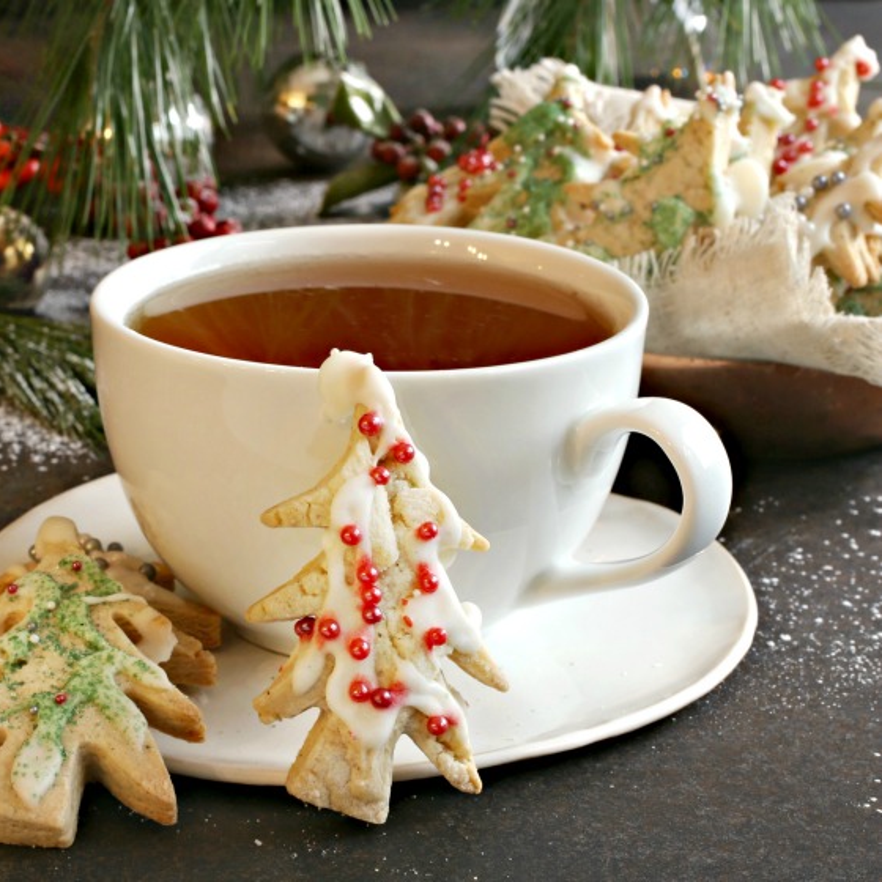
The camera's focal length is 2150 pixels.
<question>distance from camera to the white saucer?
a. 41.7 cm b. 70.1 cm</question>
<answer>a</answer>
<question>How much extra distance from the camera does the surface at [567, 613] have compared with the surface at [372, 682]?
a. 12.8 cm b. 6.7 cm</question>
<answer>b</answer>
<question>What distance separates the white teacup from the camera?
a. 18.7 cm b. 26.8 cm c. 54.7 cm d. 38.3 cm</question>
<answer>d</answer>
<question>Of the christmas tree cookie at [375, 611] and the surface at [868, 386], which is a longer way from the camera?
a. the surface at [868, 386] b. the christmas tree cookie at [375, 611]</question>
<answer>a</answer>
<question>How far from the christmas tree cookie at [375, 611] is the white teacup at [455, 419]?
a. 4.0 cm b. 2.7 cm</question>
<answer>a</answer>
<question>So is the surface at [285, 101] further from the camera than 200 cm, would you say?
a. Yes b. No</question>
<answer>b</answer>
